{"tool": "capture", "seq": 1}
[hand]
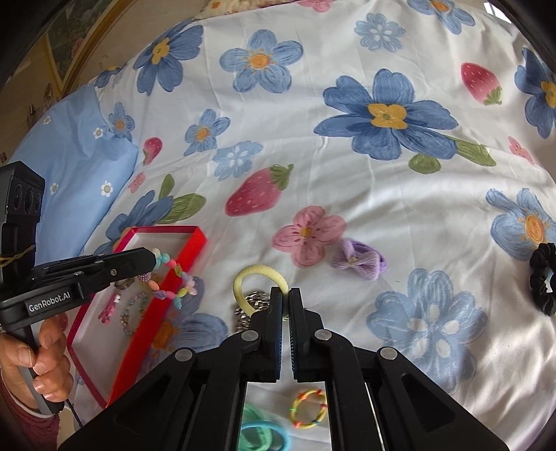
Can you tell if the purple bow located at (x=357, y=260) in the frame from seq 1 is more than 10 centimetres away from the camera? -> yes
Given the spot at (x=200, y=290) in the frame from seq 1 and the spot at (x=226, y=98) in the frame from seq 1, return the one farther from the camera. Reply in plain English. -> It would be the spot at (x=226, y=98) in the frame from seq 1.
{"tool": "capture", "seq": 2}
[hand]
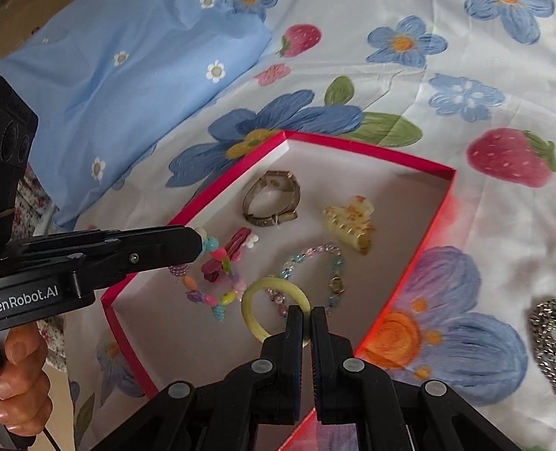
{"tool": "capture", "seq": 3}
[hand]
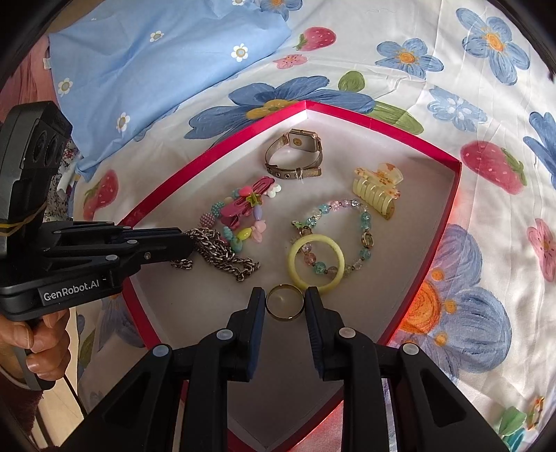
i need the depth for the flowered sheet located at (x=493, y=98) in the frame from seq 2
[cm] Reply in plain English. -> Close to 24.5 centimetres.
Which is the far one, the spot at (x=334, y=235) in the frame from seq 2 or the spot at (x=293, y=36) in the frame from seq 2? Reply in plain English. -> It's the spot at (x=293, y=36) in the frame from seq 2.
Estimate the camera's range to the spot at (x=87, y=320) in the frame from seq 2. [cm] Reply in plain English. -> 28.4 centimetres from the camera.
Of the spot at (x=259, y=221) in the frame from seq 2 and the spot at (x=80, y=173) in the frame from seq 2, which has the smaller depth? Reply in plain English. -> Closer: the spot at (x=259, y=221) in the frame from seq 2
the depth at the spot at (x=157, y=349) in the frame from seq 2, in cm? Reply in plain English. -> I'd say 19.2 centimetres.
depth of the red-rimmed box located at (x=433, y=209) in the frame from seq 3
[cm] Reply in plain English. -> 14.8 centimetres from the camera.
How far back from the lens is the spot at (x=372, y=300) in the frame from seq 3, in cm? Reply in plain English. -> It's about 12.0 centimetres away.
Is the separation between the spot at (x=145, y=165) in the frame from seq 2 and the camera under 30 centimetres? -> no
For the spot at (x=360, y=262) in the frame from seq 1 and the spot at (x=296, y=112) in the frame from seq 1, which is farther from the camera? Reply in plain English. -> The spot at (x=296, y=112) in the frame from seq 1, I'd say.
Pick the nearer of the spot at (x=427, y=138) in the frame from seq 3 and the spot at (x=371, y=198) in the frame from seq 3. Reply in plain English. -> The spot at (x=371, y=198) in the frame from seq 3 is in front.
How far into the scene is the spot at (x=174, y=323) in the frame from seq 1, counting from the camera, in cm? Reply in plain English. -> Approximately 21.0 centimetres.
